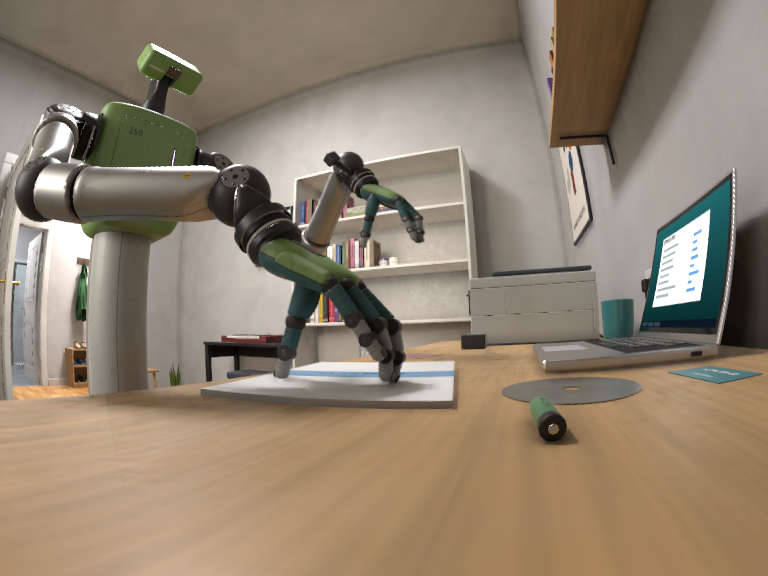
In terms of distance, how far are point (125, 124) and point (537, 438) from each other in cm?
91.4

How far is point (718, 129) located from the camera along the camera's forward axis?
13.76 inches

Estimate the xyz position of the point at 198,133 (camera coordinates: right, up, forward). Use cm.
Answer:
(-231.0, 192.4, 385.7)

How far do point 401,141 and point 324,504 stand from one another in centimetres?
301.0

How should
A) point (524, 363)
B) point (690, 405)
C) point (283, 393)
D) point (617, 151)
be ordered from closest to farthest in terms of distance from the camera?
point (690, 405)
point (283, 393)
point (524, 363)
point (617, 151)

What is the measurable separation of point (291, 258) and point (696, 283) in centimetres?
52.0

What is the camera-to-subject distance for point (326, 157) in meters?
0.71

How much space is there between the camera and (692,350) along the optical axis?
0.986 feet

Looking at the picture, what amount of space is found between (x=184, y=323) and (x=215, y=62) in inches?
106.43

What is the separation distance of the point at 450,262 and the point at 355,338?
3.264ft

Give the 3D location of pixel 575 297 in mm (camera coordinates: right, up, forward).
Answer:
(516, -26, 890)

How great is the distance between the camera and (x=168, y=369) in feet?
11.13

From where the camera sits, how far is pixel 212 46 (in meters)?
2.45

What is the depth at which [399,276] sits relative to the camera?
2.69 meters

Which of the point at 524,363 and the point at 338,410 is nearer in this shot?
the point at 338,410

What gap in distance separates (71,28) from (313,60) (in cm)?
229.2

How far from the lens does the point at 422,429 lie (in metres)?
0.19

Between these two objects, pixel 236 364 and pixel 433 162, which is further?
pixel 236 364

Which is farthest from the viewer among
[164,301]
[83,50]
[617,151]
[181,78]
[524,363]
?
[164,301]

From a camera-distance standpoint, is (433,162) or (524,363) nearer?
(524,363)

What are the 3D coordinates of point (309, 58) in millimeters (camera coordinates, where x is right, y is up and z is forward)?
(-676, 2083, 2812)

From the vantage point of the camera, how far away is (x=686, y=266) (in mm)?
419

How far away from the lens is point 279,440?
170 millimetres
